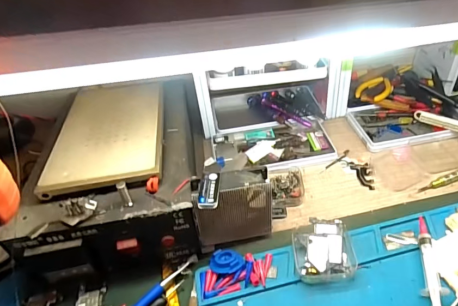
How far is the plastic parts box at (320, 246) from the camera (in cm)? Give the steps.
Edges: (314, 217), (314, 284)
Real size: about 7.1 cm
Size in pixels = 284 - 217 = 67 px
Focal length: about 330 px
Depth = focal length * real size / size in pixels = 330 * 7.1 / 67 = 35.0 cm
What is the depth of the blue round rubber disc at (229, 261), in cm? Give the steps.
Edges: (209, 262), (245, 261)
Real size: about 3.8 cm
Size in pixels = sqrt((245 - 209)^2 + (262 - 261)^2) = 36 px
Depth = focal length * real size / size in pixels = 330 * 3.8 / 36 = 34.8 cm
